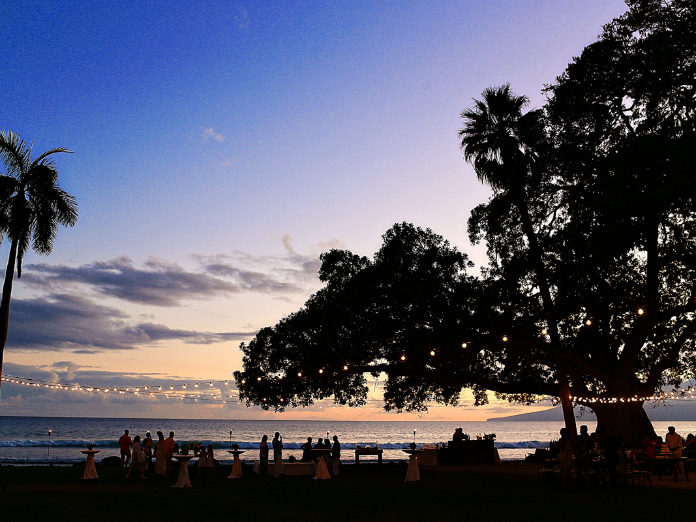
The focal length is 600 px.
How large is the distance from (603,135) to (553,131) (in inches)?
85.0

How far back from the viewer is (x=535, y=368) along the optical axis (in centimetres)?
2542

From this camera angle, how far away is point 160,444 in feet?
70.0

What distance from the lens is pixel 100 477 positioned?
19475 mm

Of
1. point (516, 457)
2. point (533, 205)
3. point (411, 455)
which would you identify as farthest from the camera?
point (516, 457)

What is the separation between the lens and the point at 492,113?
23969 millimetres

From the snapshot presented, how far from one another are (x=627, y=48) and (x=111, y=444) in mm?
58453

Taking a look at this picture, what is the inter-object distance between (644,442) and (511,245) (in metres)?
8.51

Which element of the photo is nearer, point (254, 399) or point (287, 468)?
point (287, 468)

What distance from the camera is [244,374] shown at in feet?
90.5

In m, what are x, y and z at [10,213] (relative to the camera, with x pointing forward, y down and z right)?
(20.06, -1.57, -11.21)

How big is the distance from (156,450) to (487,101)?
59.9ft

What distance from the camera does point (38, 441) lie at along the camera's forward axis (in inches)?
2541

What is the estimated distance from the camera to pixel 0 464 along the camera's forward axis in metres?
27.1

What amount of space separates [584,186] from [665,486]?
848cm

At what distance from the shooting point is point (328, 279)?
26.9 metres

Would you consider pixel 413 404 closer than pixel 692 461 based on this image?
No

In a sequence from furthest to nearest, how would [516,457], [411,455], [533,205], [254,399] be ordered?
[516,457] → [254,399] → [533,205] → [411,455]

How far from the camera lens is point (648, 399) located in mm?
22095

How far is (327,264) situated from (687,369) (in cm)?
1490

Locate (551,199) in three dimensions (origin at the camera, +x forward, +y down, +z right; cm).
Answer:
(2220, -224, 749)

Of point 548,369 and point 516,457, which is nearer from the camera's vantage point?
point 548,369

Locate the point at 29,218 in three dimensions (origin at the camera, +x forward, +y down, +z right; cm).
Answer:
(2034, -144, -1071)
